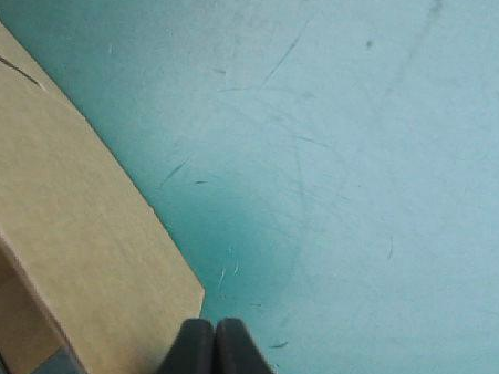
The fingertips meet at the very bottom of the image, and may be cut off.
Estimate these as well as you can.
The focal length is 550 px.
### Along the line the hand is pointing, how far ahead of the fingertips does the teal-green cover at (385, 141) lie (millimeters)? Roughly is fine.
About 161 mm

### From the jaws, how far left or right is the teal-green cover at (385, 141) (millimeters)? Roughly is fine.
85 mm to the right

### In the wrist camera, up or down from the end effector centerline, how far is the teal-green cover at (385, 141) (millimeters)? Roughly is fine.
12 mm up

